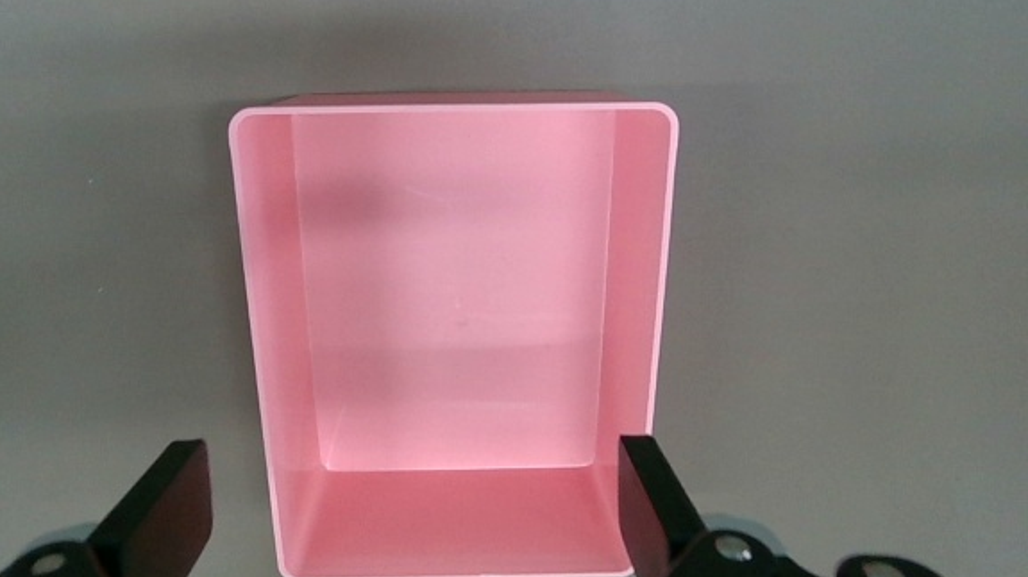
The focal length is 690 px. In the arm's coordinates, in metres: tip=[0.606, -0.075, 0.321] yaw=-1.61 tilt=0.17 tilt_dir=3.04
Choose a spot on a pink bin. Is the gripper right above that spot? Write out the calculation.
Pink bin: at (453, 252)
Going straight down, the gripper lands at: (443, 151)
Gap right in the image ≈ 0.005 m
Gap up in the image ≈ -0.074 m
Image right, in the arm's axes = (cos(yaw), sin(yaw)) = (cos(-1.61), sin(-1.61)) = (-0.039, -0.999)
Image up, in the arm's axes = (-sin(yaw), cos(yaw)) = (0.999, -0.039)
Move = gap right × image right + gap up × image up = 0.005 × (-0.039, -0.999) + (-0.074) × (0.999, -0.039) = (-0.074, -0.002) m
New position = tip + move = (0.606, -0.075) + (-0.074, -0.002) = (0.532, -0.077) m
Length of the move = √((-0.074)² + (-0.002)²) = 0.074 m
Lined up (within 0.02 m)? 0.074 ≥ 0.02, so no
